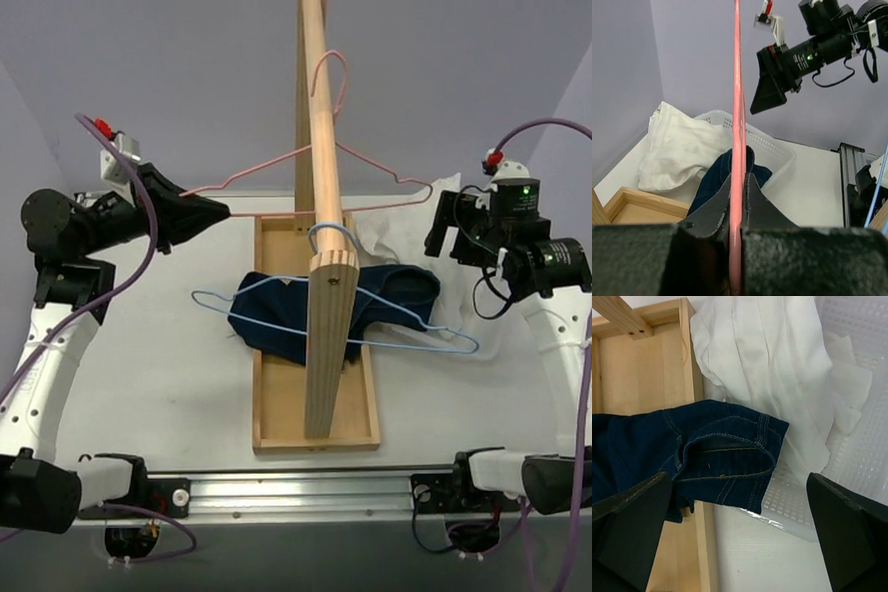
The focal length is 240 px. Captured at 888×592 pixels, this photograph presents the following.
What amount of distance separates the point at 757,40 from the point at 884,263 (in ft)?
2.738

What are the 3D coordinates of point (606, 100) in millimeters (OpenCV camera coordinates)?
(-386, -139, 722)

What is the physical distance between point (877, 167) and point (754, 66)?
50.7 cm

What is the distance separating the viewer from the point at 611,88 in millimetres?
728

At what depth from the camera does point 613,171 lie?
743mm

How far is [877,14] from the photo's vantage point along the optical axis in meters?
0.359

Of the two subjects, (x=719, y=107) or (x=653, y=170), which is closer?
(x=653, y=170)

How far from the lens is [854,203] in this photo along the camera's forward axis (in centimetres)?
68.0

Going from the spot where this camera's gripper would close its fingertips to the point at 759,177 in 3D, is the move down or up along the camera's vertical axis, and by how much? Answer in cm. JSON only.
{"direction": "down", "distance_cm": 5.3}

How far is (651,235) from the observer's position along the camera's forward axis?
3.4 cm

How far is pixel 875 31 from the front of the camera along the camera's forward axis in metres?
0.361

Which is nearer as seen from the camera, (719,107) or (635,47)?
(635,47)

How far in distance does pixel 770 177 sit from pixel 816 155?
0.341 metres

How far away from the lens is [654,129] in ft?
2.317

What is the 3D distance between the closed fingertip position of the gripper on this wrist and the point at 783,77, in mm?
335

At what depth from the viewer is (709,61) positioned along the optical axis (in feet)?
2.872

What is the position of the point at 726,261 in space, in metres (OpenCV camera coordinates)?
(-0.004, 0.033, 0.070)

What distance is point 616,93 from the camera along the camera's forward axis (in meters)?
0.753

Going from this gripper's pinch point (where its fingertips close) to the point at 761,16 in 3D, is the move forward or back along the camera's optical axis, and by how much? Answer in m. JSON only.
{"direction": "forward", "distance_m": 0.277}

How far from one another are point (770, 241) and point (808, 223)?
675 mm

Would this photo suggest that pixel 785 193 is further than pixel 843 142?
No

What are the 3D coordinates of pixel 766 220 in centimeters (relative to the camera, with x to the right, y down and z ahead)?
(0.8, 2.3, 7.7)

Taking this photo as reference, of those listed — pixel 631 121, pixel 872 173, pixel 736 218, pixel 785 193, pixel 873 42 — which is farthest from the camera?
pixel 631 121

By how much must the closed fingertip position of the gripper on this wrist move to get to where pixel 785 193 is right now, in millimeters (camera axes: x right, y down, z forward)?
(134, 120, 576)

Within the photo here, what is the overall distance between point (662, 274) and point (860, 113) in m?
0.923

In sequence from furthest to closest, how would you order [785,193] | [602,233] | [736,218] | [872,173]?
1. [785,193]
2. [872,173]
3. [736,218]
4. [602,233]

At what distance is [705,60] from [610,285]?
91.6 cm
